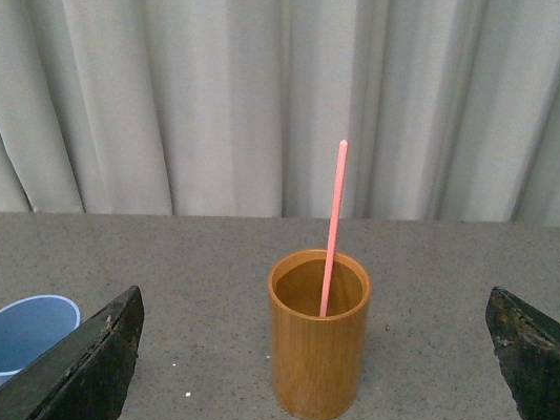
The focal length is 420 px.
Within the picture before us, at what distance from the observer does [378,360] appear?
16.71 inches

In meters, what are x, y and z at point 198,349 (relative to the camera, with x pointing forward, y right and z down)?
(0.435, -0.085, 0.145)

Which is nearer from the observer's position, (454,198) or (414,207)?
(414,207)

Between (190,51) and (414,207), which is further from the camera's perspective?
(414,207)

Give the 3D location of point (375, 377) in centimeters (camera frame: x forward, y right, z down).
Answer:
(40.8, 9.2, 16.2)

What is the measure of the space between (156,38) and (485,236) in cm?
53.6

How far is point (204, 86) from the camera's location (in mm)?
550

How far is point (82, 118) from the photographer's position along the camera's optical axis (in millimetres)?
584

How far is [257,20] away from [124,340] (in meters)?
0.486

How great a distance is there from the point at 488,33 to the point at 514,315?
565mm

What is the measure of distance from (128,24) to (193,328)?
0.370 meters

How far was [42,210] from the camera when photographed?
651mm

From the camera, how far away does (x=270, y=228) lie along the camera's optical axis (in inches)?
24.45

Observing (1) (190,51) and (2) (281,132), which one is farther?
(2) (281,132)

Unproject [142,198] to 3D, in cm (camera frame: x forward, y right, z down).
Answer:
(63.7, -21.1, -1.7)

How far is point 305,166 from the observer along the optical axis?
25.09 inches

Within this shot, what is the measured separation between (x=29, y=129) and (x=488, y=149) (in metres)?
0.651

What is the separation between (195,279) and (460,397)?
0.317 m

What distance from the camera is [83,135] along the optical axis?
59.8 centimetres

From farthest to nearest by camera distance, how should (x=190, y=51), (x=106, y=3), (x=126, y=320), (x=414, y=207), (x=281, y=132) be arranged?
(x=414, y=207) > (x=281, y=132) > (x=190, y=51) > (x=106, y=3) > (x=126, y=320)

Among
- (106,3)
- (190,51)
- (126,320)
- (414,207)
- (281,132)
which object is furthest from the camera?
(414,207)

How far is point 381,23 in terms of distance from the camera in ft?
1.752

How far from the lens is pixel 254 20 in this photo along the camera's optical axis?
499 mm
